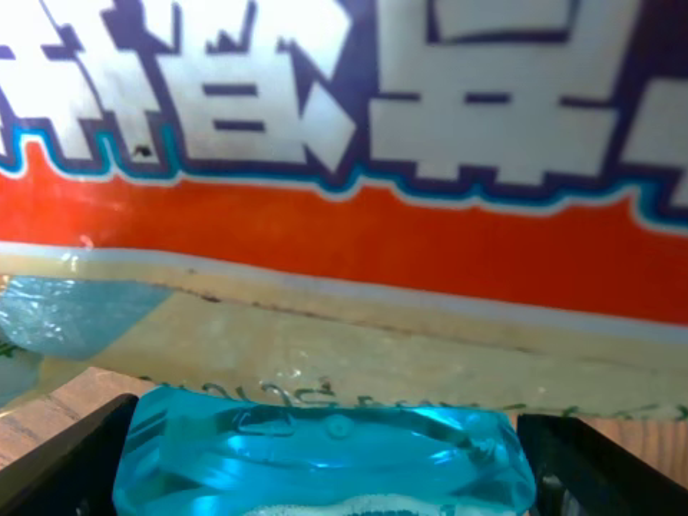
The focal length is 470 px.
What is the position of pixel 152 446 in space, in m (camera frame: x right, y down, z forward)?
(-0.031, 0.031, 0.074)

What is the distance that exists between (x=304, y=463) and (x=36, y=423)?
7.8 centimetres

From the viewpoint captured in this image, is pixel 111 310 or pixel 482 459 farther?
pixel 482 459

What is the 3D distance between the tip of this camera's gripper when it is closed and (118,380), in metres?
0.046

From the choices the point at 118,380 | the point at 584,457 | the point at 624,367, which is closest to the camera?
the point at 624,367

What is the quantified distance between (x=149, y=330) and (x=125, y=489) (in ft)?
0.147

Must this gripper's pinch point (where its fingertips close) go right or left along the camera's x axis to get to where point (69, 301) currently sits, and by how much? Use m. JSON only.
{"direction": "left", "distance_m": 0.021}

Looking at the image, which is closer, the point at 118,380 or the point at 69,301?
the point at 69,301

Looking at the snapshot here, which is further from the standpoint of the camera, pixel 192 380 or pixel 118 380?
pixel 118 380

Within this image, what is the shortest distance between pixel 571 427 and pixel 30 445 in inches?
4.85

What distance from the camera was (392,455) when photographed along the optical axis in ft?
0.240

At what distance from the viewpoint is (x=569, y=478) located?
72mm

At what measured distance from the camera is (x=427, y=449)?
0.244 ft

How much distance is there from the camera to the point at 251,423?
73mm

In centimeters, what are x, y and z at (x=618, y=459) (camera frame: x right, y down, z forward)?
(3.9, 2.9, 6.7)

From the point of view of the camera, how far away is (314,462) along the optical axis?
2.79 inches

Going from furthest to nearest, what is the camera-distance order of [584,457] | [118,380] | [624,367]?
1. [118,380]
2. [584,457]
3. [624,367]

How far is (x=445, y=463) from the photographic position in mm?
75

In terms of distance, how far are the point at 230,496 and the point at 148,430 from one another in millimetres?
18

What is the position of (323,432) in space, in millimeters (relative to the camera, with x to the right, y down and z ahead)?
(-3, 27, 72)

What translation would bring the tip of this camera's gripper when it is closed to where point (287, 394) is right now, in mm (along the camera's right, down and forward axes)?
(0, -20, -49)

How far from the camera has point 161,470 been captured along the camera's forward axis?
0.071m

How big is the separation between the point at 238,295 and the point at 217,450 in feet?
0.136

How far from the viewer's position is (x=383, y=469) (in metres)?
0.073

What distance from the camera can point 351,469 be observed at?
72 mm
